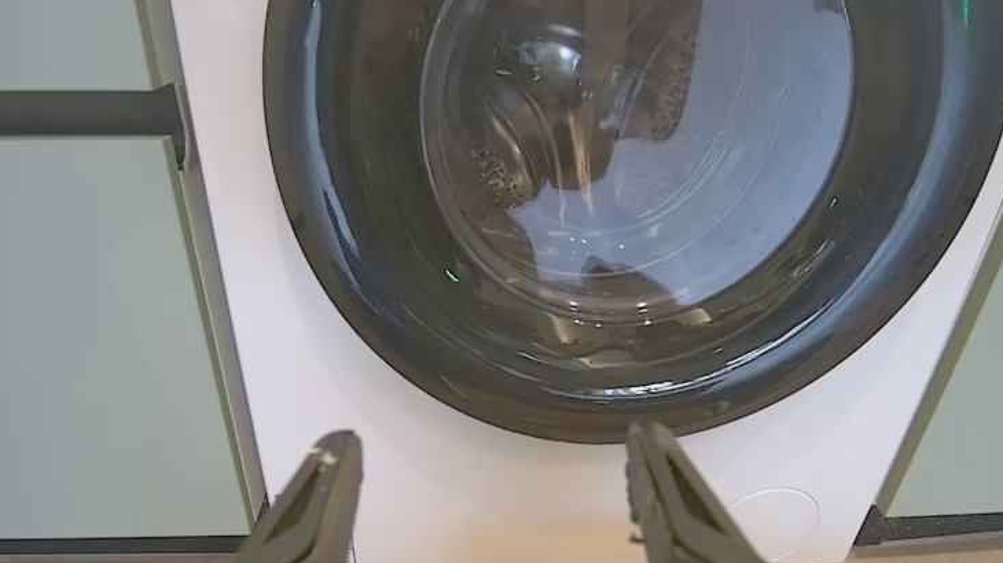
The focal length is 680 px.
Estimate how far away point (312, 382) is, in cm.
55.7
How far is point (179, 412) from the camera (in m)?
0.579
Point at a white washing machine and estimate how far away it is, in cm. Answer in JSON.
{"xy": [616, 122], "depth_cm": 49.0}
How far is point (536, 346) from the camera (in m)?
0.542
